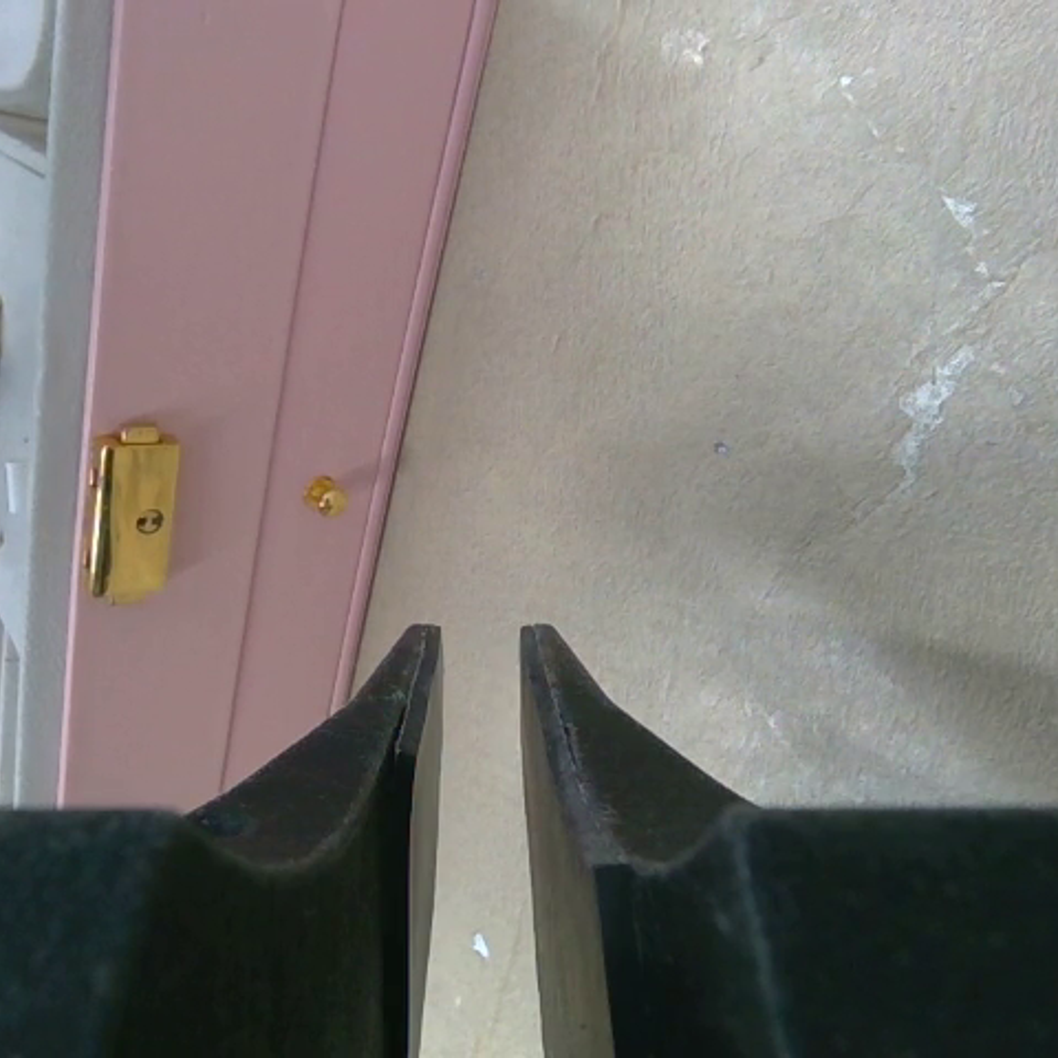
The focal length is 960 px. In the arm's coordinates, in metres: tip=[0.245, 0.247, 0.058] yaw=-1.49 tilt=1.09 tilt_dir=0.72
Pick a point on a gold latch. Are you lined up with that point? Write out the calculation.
Gold latch: pixel (137, 457)
Where the gripper would land, going straight down: (671, 607)
Offset right in the picture: about -0.071 m
Offset up in the picture: about 0.028 m
Picture right, in the arm's axes = (cos(yaw), sin(yaw)) = (cos(-1.49), sin(-1.49)) = (0.081, -0.997)
Picture up, in the arm's axes = (-sin(yaw), cos(yaw)) = (0.997, 0.081)
Move = offset right * picture right + offset up * picture up = -0.071 * (0.081, -0.997) + 0.028 * (0.997, 0.081) = (0.022, 0.073) m
Target = tip + move = (0.245, 0.247) + (0.022, 0.073) = (0.267, 0.320) m
Length of the move = sqrt(0.022^2 + 0.073^2) = 0.076 m
Lined up (within 0.02 m)? 0.076 >= 0.02, so no
